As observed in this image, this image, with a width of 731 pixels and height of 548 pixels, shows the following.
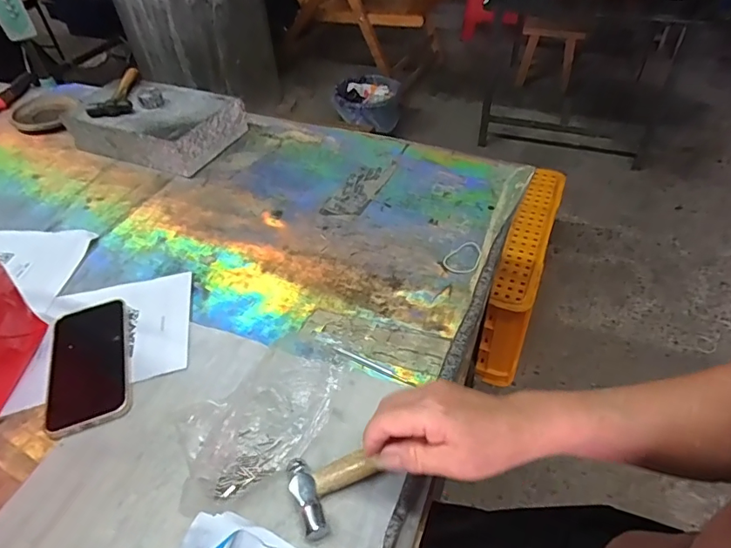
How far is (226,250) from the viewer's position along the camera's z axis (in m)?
0.604

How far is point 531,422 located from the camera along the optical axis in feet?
1.080

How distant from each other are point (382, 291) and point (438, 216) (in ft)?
0.485

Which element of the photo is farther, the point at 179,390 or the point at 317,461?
the point at 179,390

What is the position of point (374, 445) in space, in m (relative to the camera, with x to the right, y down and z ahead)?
(0.006, 0.121, 0.345)

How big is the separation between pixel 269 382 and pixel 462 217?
1.047ft

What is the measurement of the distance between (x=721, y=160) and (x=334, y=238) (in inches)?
51.33

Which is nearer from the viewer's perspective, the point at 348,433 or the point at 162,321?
the point at 348,433

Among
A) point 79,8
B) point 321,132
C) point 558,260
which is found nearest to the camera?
point 321,132

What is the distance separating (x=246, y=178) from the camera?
2.334 feet

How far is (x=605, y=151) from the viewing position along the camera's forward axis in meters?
1.547

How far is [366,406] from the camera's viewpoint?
44.7 cm

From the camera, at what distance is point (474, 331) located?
49.4cm

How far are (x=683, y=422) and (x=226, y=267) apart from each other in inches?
18.62

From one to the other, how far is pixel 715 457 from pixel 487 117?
1.400 metres

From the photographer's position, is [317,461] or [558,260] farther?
[558,260]

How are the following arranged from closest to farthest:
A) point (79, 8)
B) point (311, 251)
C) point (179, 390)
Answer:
point (179, 390), point (311, 251), point (79, 8)

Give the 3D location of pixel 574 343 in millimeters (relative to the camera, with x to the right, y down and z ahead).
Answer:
(474, 158, 1092)

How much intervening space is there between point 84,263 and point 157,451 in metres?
0.278

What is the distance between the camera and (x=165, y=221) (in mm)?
640

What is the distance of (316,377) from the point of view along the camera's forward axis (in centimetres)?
46.6

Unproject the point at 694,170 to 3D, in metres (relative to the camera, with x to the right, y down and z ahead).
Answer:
(0.946, -0.298, 1.364)

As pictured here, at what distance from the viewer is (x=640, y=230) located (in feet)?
4.255
